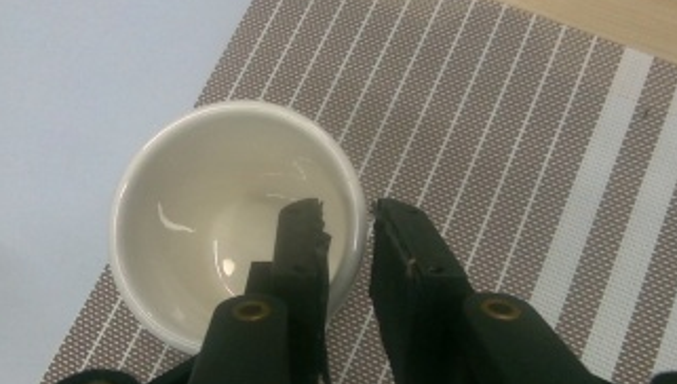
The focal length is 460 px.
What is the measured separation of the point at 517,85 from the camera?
7.56 inches

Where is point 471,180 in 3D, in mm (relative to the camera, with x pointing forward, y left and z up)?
(182, -51, 4)

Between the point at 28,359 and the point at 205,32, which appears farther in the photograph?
the point at 205,32

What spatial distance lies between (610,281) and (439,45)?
11.2 cm

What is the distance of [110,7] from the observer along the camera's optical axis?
0.20 meters

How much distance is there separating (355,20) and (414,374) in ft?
0.54

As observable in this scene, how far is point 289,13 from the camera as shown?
0.664ft

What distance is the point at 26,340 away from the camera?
6.57 inches

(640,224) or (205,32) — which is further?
(205,32)

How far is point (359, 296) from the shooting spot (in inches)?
6.75

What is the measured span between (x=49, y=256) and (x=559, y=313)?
0.20 meters

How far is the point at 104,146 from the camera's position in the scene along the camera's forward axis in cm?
18.8

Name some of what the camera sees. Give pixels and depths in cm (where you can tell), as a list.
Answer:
- cup [230,209]
- striped placemat [532,142]: 18.6 cm

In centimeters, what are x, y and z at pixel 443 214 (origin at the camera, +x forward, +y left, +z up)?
(17.9, -4.0, -0.9)

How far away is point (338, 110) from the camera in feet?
0.62

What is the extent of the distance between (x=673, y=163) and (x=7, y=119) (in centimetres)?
27.4

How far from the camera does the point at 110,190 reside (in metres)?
0.18
